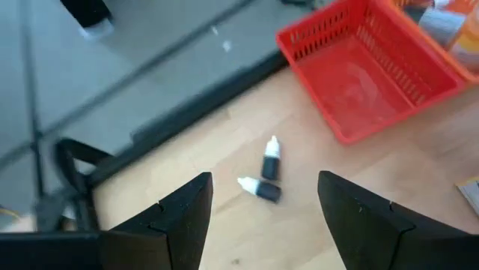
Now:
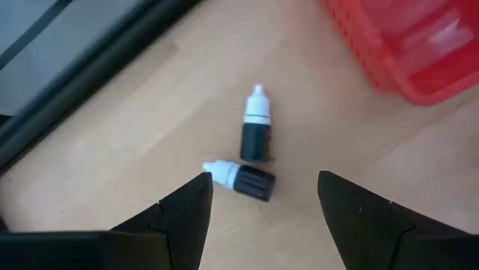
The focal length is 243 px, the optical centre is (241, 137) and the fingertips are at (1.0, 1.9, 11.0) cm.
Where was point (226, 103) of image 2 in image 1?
[254, 146]
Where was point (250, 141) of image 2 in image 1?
[268, 166]
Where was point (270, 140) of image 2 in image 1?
[279, 168]
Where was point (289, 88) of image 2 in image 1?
[291, 140]
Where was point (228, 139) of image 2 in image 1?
[254, 167]
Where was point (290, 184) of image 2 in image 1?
[291, 195]
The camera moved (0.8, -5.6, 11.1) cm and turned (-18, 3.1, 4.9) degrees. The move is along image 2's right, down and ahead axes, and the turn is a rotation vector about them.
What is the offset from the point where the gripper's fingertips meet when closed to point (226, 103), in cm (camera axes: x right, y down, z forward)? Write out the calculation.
Match in image 1: (254, 146)
Lens distortion: small
Without the rotation = (254, 146) rotated by (18, -3.1, -4.9) degrees = (238, 67)
Disparity in y = 67 − 103 = -36 px
Pixels from centre = 67 − 137 = -70 px
Depth = (focal length × move down − pixels from centre × move ahead) ÷ disparity = (243 × (-5.6) − (-70) × 11.1) ÷ (-36) = (-1360.8 − (-777)) ÷ (-36) = -583.8 ÷ (-36) = 16.2 cm
Right of the camera = (x − centre x) × depth ÷ focal length = (226 − 241) × 16.2 ÷ 243 = -1.0 cm
Down from the camera = (y − centre y) × depth ÷ focal length = (103 − 137) × 16.2 ÷ 243 = -2.3 cm
Offset = (right, down, depth) − fingertips = (-1.0, -2.3, 16.2) − (1.0, 1.9, 11.0) = (-2.0, -4.2, 5.2) cm
Would the fingertips close on that exact spot? no
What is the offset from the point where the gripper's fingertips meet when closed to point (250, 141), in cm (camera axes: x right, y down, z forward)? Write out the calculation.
Match in image 1: (268, 166)
Lens distortion: small
Without the rotation = (268, 166) rotated by (18, -3.1, -4.9) degrees = (254, 87)
Disparity in y = 87 − 141 = -54 px
Pixels from centre = 87 − 137 = -50 px
Depth = (focal length × move down − pixels from centre × move ahead) ÷ disparity = (243 × (-5.6) − (-50) × 11.1) ÷ (-54) = (-1360.8 − (-555)) ÷ (-54) = -805.8 ÷ (-54) = 14.9 cm
Right of the camera = (x − centre x) × depth ÷ focal length = (250 − 241) × 14.9 ÷ 243 = 0.6 cm
Down from the camera = (y − centre y) × depth ÷ focal length = (141 − 137) × 14.9 ÷ 243 = 0.2 cm
Offset = (right, down, depth) − fingertips = (0.6, 0.2, 14.9) − (1.0, 1.9, 11.0) = (-0.4, -1.7, 3.9) cm
Would the fingertips close on that exact spot? no
